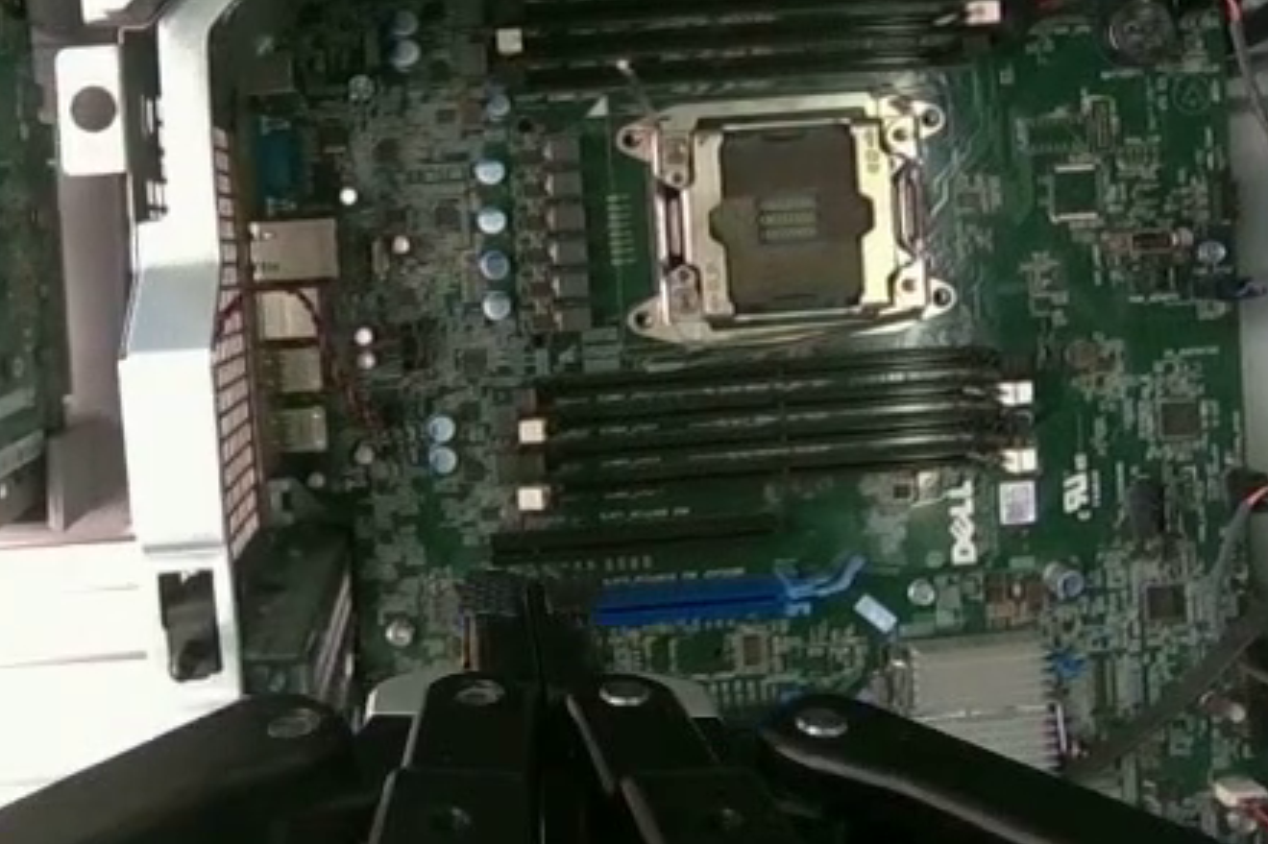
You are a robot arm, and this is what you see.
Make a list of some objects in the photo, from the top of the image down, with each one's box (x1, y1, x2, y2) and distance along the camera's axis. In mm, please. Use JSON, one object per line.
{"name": "blue plastic part", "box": [256, 115, 305, 207], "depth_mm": 345}
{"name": "blue plastic part", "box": [591, 556, 865, 628], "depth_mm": 351}

